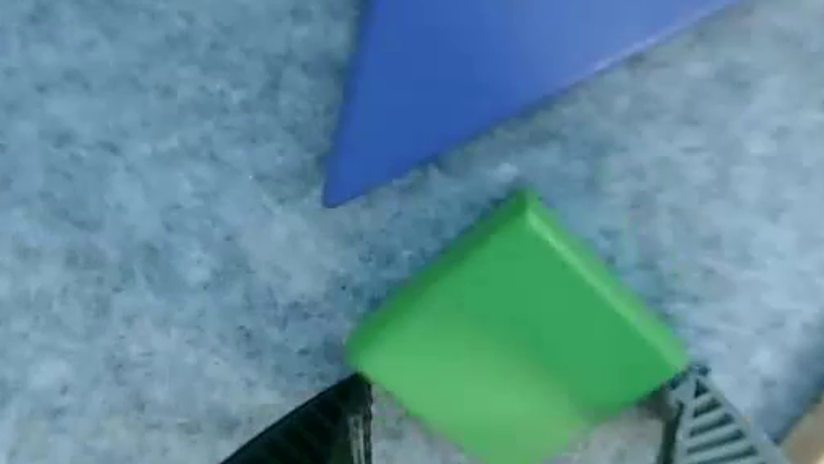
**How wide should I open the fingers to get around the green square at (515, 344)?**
3.5 cm.

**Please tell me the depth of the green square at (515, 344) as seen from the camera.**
10.0 cm.

